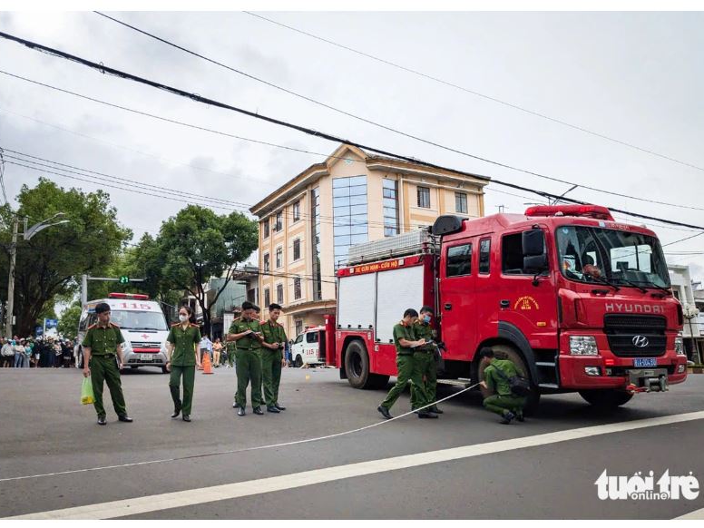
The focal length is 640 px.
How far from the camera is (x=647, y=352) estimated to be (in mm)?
9189

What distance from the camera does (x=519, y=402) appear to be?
30.5 feet

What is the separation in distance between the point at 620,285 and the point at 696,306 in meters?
43.0

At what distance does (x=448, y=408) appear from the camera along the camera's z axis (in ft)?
35.7

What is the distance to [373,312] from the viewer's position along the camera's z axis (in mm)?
13294

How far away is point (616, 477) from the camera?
5951mm

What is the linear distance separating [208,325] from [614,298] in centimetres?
4291

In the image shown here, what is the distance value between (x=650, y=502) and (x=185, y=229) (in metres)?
42.5

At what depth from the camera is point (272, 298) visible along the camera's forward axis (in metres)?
48.4

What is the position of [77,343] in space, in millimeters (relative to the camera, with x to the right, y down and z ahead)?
(-10796, 3123, 25359)

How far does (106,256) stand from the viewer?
39.5 meters

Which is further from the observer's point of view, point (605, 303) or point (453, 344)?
point (453, 344)

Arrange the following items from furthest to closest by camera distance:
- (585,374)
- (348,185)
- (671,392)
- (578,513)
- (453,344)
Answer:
(348,185) → (671,392) → (453,344) → (585,374) → (578,513)

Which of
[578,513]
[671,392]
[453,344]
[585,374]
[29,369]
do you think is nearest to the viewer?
[578,513]

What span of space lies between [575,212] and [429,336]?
3.04 meters

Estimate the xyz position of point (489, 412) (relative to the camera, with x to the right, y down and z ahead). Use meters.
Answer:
(2.23, 2.40, 10.40)

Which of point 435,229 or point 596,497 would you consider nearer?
point 596,497

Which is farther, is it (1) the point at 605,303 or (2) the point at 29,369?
(2) the point at 29,369

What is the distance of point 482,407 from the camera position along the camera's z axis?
1095 centimetres

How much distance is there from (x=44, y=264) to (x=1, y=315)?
991cm

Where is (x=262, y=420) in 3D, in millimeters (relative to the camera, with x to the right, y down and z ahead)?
(-1364, 2390, 9823)

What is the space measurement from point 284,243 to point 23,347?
20341 millimetres

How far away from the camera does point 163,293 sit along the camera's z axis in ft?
168
